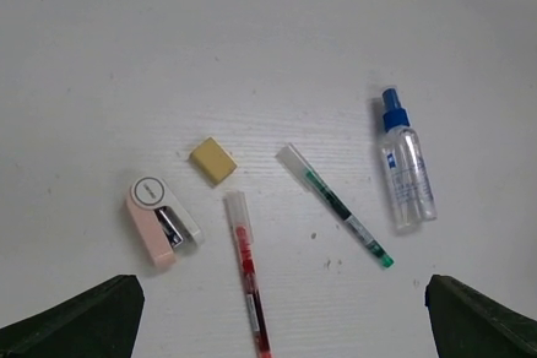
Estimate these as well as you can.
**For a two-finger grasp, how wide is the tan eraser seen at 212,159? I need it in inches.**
1.3 in or so.

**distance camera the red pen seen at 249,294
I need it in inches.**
Its depth is about 15.0 in.

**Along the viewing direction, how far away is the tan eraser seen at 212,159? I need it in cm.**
38.0 cm.

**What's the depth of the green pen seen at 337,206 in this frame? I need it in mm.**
Somewhere near 418 mm.

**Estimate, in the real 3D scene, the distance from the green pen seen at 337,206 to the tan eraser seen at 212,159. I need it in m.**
The distance is about 0.114 m.

